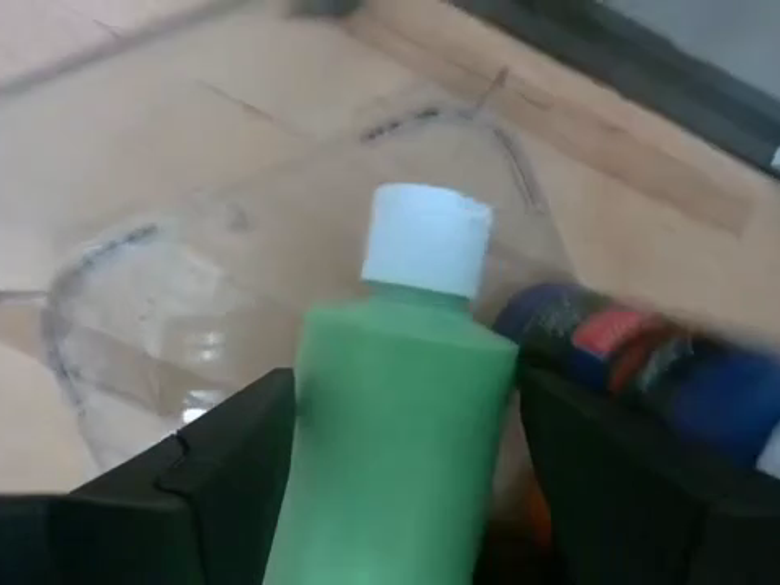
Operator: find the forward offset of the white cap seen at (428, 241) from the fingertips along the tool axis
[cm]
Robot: 1.7
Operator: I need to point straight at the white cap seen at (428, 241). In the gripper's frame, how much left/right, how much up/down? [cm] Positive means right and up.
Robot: 0.2, 2.7
